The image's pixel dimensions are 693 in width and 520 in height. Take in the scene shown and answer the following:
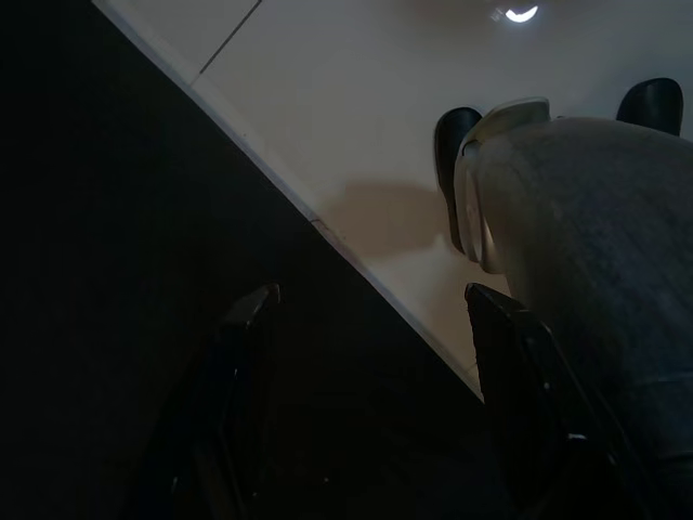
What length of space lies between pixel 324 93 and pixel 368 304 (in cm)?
29.0

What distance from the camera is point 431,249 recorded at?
61.7cm

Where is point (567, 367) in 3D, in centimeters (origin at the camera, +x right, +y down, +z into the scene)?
(3.8, 2.0, 7.7)

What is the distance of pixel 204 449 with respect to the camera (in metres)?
0.066

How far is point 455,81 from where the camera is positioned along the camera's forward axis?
1.851 feet

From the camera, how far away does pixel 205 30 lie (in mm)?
575

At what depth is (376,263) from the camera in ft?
2.057

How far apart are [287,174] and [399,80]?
0.633 ft

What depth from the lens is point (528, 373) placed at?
0.075m

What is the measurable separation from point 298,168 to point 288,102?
3.47 inches

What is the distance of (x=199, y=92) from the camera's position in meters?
0.589

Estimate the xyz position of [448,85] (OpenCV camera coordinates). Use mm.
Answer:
(127, -222, 566)

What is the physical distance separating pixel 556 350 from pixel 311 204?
1.807ft

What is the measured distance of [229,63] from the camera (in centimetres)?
58.5

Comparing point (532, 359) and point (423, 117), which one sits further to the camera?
point (423, 117)

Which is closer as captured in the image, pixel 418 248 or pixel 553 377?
pixel 553 377

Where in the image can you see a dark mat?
(131, 272)
